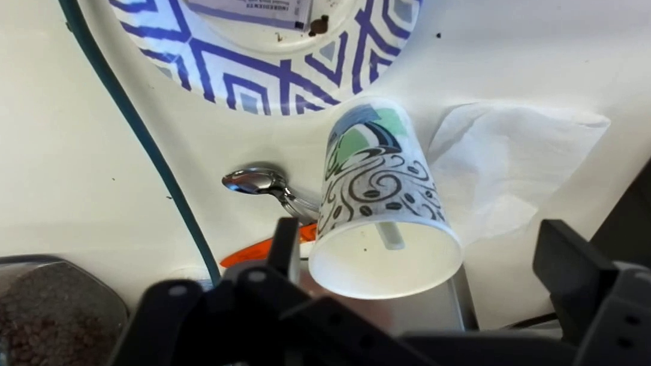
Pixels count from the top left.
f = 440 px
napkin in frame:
1
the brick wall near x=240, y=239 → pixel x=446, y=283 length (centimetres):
No brick wall visible
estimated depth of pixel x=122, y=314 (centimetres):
52.2
